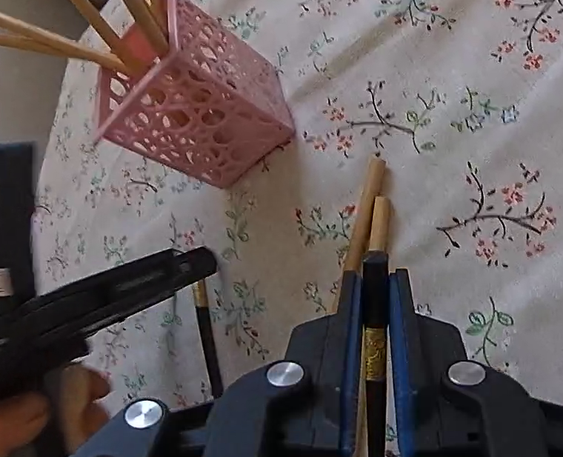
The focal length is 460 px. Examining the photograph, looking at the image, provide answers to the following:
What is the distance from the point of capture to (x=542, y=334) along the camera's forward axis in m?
0.168

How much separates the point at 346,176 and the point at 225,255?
9.7 centimetres

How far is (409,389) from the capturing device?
0.250 ft

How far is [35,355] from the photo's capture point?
0.169 meters

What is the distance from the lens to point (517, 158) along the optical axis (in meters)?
0.189

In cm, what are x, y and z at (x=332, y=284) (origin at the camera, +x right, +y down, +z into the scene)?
(2.7, 3.0, 24.0)

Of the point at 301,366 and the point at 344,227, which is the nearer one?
the point at 301,366

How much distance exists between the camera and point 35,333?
0.171 m

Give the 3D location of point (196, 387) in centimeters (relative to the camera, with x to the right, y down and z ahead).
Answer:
(-5.9, 10.5, 28.8)

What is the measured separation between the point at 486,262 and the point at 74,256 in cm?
38.3

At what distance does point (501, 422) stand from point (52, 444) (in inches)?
7.80

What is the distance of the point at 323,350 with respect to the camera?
9.2cm

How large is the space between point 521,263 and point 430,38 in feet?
0.442

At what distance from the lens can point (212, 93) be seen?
0.755ft

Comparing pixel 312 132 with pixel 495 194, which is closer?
pixel 495 194

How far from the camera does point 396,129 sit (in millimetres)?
234

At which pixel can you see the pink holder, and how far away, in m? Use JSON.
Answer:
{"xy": [195, 111], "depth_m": 0.237}

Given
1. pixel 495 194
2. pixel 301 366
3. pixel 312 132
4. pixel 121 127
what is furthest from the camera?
pixel 312 132
